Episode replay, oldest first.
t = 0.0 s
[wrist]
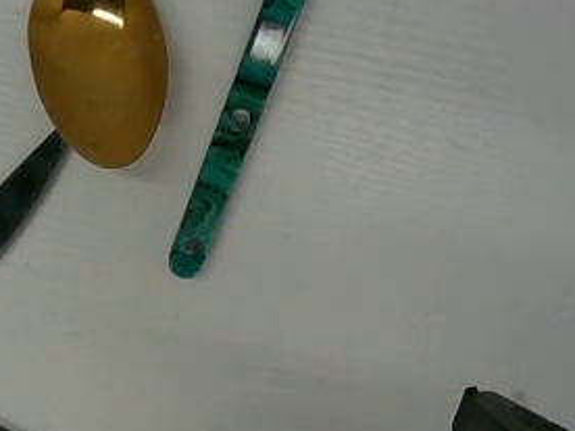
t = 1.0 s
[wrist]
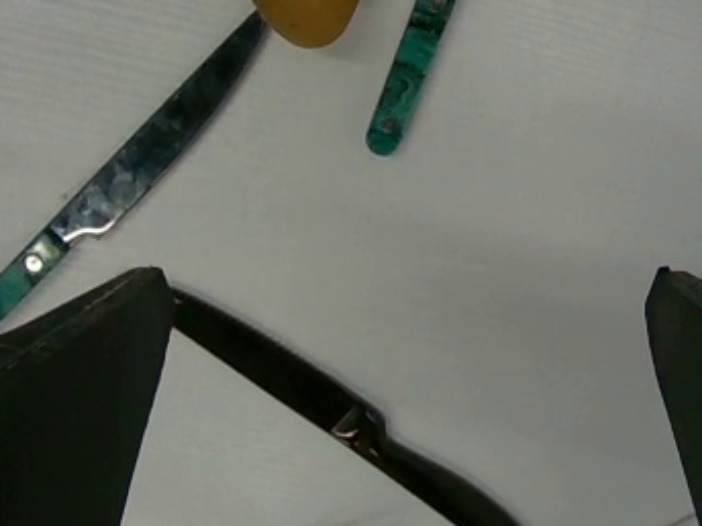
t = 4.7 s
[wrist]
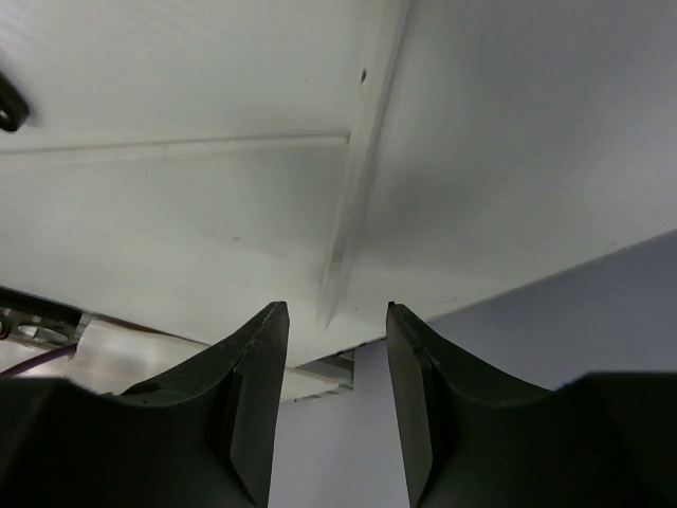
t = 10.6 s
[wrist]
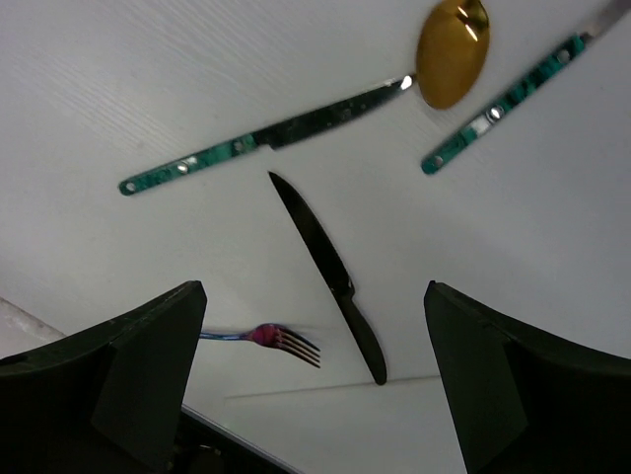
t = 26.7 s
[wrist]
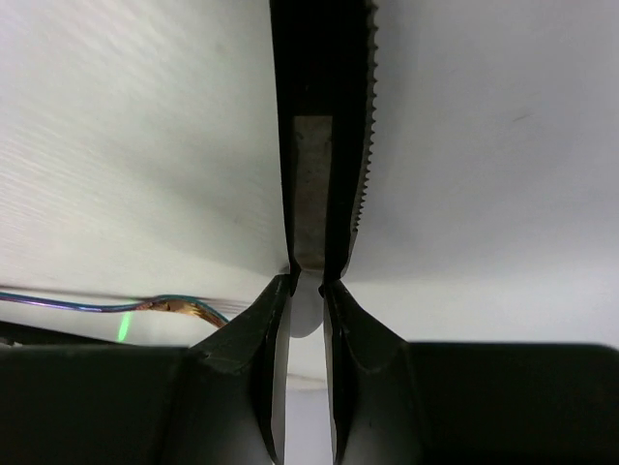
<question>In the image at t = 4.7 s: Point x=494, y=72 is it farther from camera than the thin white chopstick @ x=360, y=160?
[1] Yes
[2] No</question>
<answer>2</answer>
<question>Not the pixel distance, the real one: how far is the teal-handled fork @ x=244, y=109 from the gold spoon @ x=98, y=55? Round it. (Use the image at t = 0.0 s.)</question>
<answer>5 cm.</answer>
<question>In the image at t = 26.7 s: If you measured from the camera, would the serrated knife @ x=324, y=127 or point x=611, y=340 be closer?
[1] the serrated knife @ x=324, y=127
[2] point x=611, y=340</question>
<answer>1</answer>
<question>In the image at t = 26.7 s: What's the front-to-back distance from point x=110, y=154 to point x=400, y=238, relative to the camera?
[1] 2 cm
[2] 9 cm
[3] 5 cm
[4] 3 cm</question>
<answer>4</answer>
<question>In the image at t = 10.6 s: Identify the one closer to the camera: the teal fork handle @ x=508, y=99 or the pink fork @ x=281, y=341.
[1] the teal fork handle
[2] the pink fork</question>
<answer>1</answer>
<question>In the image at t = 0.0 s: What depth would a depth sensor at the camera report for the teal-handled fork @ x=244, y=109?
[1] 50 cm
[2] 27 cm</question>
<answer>2</answer>
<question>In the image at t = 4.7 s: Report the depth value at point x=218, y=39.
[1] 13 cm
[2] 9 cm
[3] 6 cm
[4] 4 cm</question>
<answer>2</answer>
